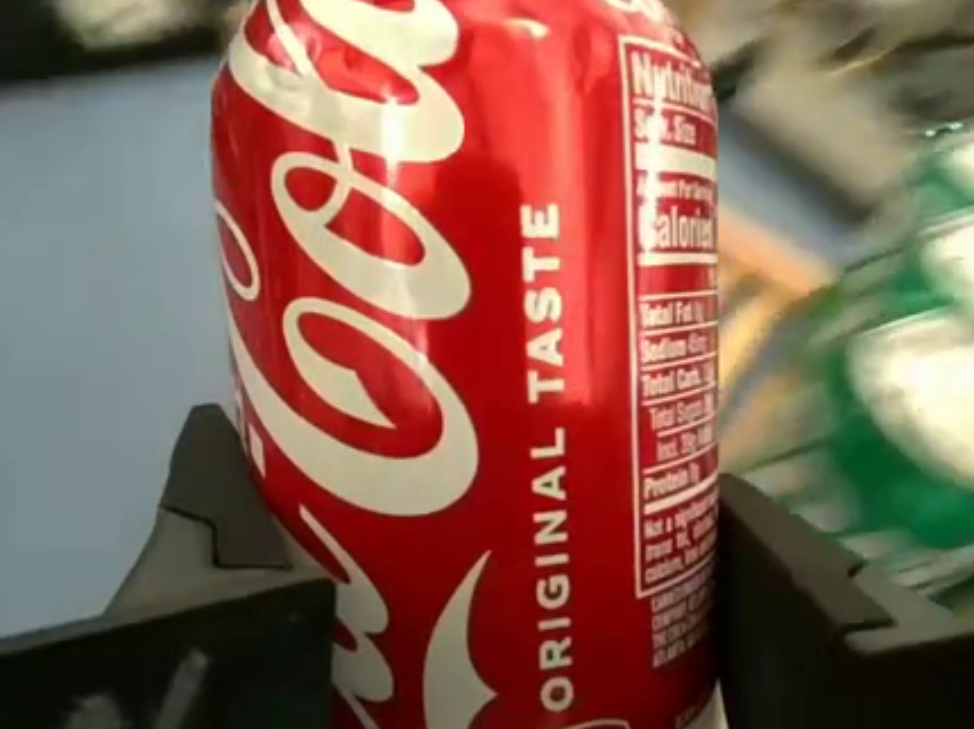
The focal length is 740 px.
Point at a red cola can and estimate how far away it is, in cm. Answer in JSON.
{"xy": [465, 130], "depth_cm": 6.9}
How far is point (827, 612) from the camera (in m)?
0.067
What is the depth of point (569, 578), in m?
0.076
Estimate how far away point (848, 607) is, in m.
0.068
